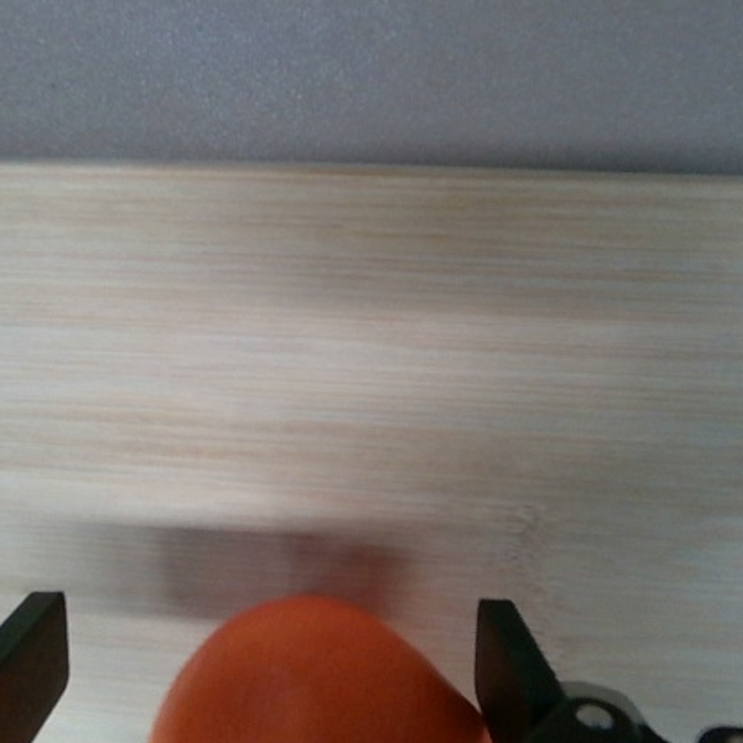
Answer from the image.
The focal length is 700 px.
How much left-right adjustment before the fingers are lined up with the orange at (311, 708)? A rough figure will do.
right by 1 centimetre
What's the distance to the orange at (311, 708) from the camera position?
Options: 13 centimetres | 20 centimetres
13 centimetres
